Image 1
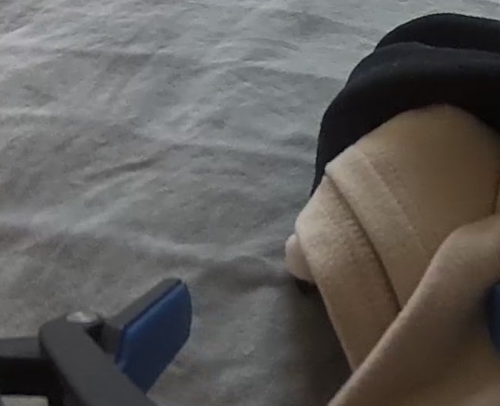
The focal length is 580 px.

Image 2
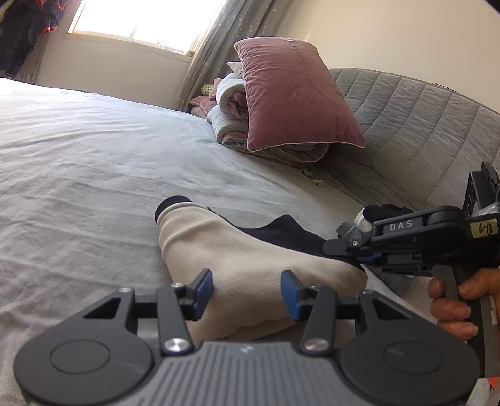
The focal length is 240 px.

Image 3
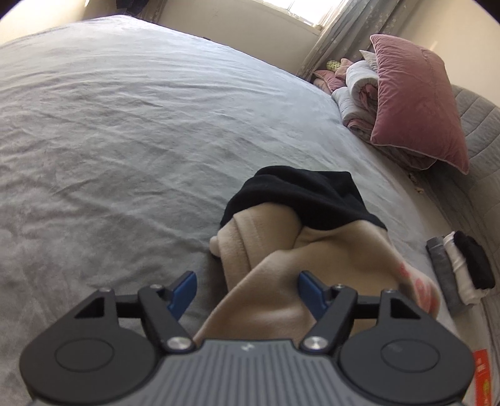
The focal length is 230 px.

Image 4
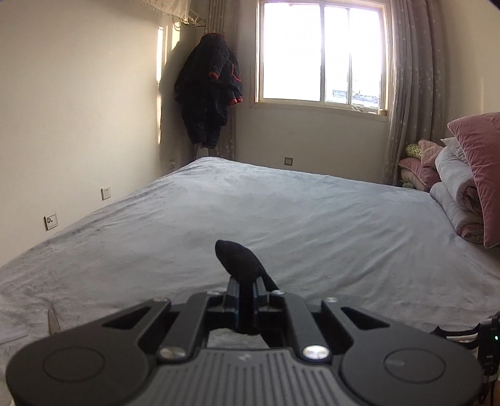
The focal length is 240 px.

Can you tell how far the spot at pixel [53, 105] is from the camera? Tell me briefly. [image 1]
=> Roughly 26.1 centimetres from the viewpoint.
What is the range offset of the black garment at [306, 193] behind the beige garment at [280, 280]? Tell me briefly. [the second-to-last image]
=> The black garment at [306, 193] is farther by 4.5 centimetres.
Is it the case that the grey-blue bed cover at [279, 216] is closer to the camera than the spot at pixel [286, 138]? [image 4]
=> yes
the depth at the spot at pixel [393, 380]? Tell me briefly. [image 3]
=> It's 4.1 centimetres away.
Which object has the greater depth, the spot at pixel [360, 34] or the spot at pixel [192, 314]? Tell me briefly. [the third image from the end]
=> The spot at pixel [360, 34] is more distant.
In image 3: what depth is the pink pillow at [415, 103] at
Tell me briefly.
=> The pink pillow at [415, 103] sits about 57.6 centimetres away.
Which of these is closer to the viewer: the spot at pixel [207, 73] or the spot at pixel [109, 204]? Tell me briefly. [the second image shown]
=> The spot at pixel [109, 204] sits closer.
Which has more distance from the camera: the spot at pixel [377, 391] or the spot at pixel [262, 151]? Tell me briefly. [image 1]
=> The spot at pixel [262, 151], by depth.
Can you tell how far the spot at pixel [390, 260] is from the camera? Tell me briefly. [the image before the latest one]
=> Approximately 15.4 centimetres.
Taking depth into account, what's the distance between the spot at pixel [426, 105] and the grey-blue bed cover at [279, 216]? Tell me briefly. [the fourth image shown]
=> Roughly 210.5 centimetres in a straight line.
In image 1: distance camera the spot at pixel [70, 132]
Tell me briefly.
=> It's roughly 25.0 centimetres from the lens.
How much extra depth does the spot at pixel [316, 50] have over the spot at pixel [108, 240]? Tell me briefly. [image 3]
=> Just about 152.4 centimetres.
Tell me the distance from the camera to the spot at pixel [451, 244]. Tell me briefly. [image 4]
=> 69.6 centimetres or so.
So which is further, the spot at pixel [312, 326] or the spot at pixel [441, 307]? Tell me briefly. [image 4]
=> The spot at pixel [441, 307], I'd say.
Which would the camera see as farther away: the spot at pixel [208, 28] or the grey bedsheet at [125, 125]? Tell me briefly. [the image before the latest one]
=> the spot at pixel [208, 28]
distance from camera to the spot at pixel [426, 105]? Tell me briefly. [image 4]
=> About 178.6 centimetres from the camera.
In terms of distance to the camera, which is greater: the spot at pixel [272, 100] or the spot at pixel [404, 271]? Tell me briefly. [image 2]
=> The spot at pixel [272, 100] is more distant.
